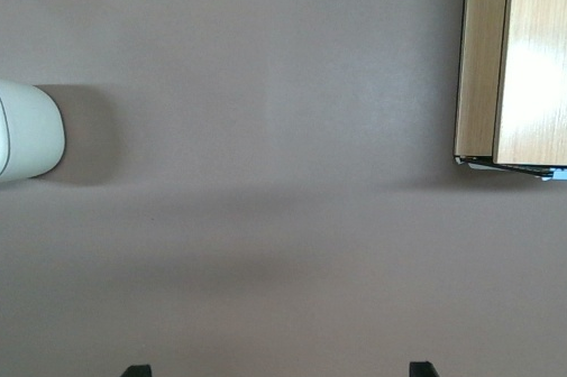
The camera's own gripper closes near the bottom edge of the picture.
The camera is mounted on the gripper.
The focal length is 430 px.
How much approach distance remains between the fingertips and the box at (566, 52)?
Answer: The box at (566, 52): 28cm.
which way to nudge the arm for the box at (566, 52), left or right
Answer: It's right for the box at (566, 52).
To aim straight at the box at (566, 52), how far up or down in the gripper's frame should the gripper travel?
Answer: Moving 17cm up aligns it.
